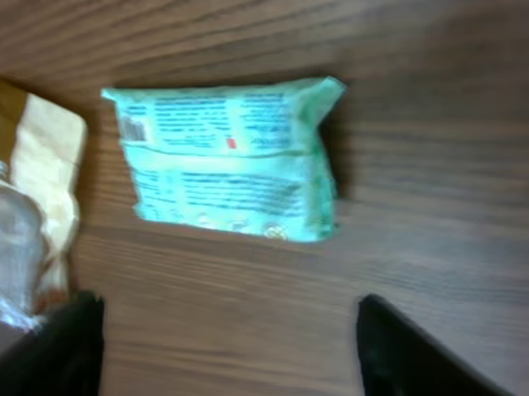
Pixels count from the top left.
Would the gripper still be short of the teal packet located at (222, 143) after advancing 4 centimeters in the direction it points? yes
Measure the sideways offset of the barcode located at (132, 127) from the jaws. left 5.6 centimeters
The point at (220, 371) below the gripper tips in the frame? yes
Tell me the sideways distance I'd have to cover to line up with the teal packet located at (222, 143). left 1.0 centimeters
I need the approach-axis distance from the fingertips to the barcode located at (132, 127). 12.9 centimeters
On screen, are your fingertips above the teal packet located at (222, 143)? no
